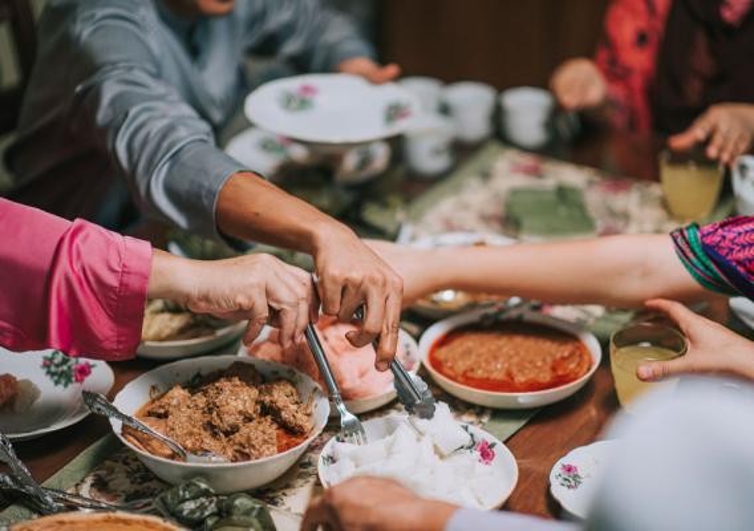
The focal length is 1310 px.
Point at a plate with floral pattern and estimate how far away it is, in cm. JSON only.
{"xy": [331, 109], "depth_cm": 187.6}
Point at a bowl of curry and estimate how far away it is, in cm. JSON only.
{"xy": [225, 420], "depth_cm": 127.2}
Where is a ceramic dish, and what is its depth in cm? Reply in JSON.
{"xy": [219, 470], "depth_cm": 121.3}
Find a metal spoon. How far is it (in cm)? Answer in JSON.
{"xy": [138, 425], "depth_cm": 125.6}
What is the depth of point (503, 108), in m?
2.027
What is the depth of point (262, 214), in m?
1.467
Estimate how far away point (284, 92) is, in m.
1.869
